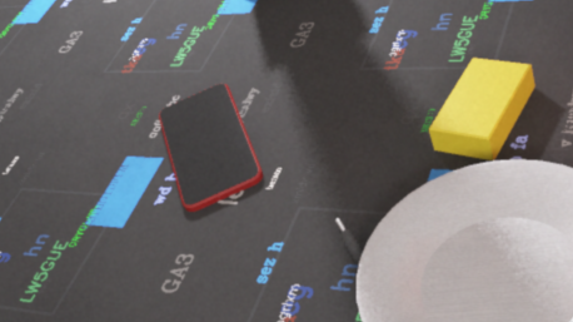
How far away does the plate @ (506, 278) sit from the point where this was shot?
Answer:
24.1 in
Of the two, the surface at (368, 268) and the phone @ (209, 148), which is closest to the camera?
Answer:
the surface at (368, 268)
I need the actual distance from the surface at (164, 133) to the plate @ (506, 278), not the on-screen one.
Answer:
14.8 in
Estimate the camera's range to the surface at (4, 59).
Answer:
42.1 in
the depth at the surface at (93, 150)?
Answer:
34.7 in
